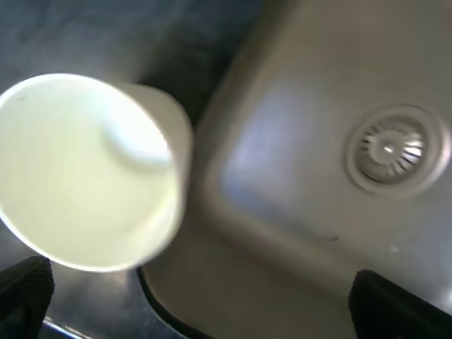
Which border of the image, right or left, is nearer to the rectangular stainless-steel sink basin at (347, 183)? Right
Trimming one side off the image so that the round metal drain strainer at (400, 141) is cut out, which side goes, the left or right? Right
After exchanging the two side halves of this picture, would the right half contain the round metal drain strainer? No
